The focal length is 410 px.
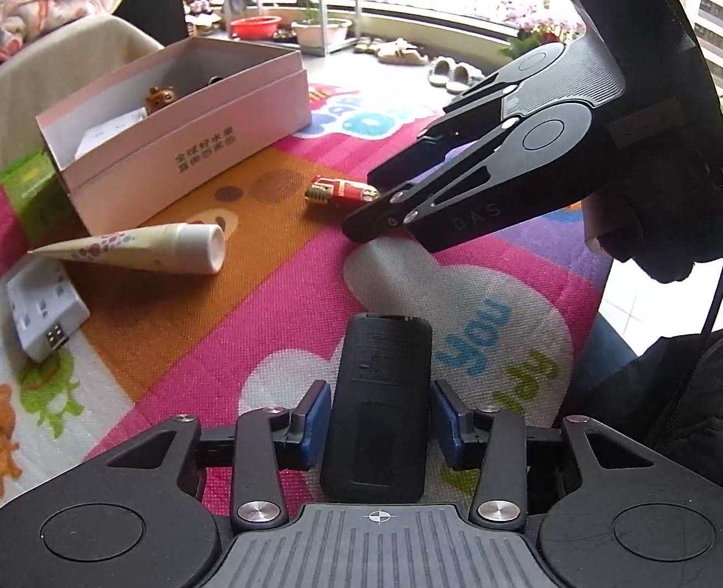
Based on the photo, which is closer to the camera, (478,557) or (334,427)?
(478,557)

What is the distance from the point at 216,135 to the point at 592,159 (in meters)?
0.24

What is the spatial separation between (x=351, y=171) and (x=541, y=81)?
0.15 meters

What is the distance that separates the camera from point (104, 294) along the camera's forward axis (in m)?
0.21

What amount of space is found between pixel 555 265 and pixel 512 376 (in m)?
0.08

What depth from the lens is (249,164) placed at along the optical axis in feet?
0.93

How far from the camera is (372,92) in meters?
0.37

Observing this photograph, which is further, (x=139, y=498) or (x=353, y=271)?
(x=353, y=271)

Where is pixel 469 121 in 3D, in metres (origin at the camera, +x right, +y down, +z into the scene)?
(0.057, -0.092, 0.197)

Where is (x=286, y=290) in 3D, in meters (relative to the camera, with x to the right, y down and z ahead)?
(-0.038, -0.002, 0.206)

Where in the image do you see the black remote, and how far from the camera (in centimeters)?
[377,398], 14.1 centimeters

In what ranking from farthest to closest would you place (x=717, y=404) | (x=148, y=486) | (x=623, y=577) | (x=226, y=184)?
(x=226, y=184) → (x=717, y=404) → (x=148, y=486) → (x=623, y=577)

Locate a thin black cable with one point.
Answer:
(717, 294)

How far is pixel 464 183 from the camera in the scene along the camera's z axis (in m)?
0.14

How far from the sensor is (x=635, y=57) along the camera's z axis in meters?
0.09

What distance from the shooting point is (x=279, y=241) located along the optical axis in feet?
0.75

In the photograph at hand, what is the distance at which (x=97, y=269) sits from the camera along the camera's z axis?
224 millimetres

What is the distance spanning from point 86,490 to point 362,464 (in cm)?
9.1

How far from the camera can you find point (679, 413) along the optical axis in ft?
0.42
